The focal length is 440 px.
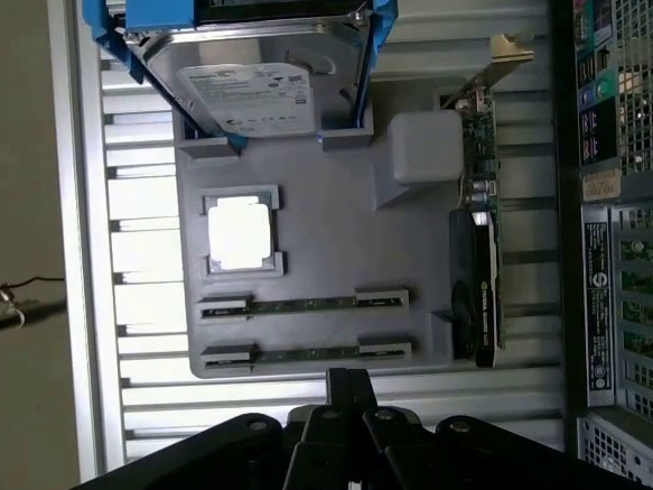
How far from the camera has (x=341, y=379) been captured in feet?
0.463

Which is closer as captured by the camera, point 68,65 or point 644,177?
point 644,177

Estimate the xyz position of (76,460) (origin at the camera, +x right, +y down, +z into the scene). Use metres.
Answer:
(-0.697, 0.601, 1.181)

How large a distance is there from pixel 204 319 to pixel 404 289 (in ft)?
0.447

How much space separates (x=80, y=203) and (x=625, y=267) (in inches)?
15.38

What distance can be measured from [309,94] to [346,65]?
0.037 meters

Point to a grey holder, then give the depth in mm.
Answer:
[406, 253], 318 mm

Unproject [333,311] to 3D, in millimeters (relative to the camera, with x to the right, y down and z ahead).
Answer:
(5, 48, 316)

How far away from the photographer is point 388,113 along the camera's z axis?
12.59 inches

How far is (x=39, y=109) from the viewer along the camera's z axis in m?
1.182

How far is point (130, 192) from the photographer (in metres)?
0.326

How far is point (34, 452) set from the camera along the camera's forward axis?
118.9 centimetres

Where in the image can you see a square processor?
(240, 232)

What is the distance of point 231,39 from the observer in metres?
0.176

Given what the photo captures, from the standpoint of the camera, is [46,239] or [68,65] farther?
[46,239]

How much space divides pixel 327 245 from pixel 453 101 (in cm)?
12.4

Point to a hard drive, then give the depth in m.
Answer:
[254,94], 0.232 m

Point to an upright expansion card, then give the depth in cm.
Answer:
(474, 262), 24.9 cm

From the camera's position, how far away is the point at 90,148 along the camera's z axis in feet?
1.071

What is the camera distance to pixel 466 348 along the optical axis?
271 mm

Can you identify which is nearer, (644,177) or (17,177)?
(644,177)
